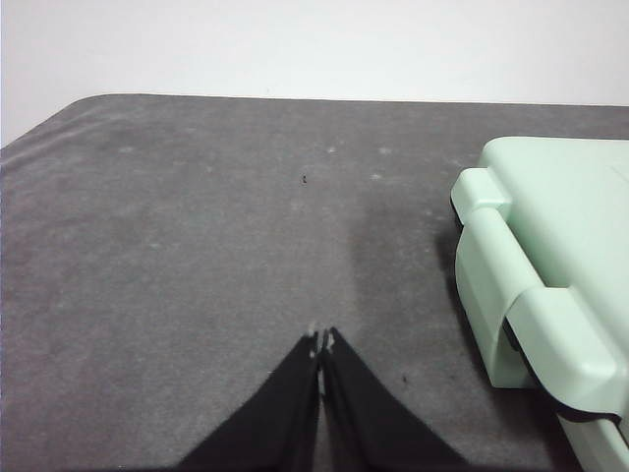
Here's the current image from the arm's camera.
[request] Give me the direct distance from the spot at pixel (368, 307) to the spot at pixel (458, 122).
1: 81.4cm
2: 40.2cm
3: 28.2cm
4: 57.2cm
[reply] 2
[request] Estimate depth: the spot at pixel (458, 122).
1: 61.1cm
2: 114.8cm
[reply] 1
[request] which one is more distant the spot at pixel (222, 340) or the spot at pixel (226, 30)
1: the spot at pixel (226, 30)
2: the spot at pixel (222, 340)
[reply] 1
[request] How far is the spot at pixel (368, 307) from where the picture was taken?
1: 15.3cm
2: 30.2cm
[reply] 2
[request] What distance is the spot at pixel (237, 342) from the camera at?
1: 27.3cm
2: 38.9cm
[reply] 1
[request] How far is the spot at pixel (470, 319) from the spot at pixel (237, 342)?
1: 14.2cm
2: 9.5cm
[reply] 1
